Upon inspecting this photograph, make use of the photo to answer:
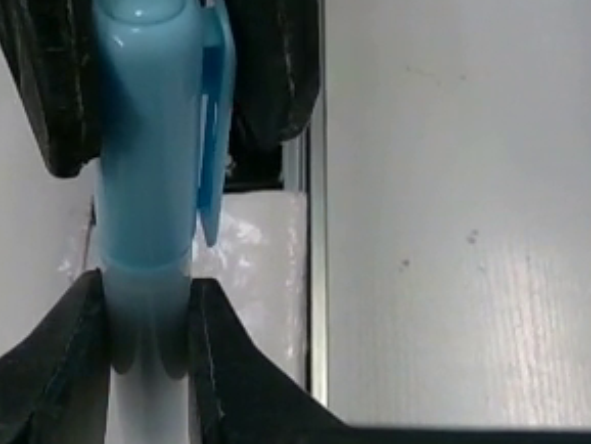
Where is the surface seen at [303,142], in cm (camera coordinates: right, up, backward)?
(0.4, 5.2, -52.8)

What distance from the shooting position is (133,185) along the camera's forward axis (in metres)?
0.104

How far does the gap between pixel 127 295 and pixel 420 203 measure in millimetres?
383

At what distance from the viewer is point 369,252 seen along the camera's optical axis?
1.585 feet

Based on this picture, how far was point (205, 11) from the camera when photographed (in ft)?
0.313

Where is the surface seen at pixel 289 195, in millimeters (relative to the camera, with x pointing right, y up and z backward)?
(-5, 17, -505)

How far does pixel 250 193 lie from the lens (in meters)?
0.510

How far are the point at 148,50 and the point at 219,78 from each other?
1.3cm

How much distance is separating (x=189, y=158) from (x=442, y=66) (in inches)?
18.12

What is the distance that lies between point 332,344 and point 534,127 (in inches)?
7.13

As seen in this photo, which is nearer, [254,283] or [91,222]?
[254,283]

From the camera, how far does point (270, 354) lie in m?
0.454

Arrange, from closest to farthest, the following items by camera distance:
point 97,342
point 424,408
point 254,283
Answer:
point 97,342, point 424,408, point 254,283

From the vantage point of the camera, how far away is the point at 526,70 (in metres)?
0.527

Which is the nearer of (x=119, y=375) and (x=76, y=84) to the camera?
(x=76, y=84)

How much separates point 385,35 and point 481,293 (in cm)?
20.3

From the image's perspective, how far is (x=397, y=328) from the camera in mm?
457

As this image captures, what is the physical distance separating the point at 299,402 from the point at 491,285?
0.385m

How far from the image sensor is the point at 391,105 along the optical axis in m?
0.535

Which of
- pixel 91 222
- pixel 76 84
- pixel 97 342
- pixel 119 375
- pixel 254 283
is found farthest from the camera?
pixel 91 222

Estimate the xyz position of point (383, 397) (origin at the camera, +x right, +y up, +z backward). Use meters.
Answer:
(0.045, -0.093, -0.438)

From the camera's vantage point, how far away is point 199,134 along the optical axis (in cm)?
10.6

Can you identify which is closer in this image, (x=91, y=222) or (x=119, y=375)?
(x=119, y=375)
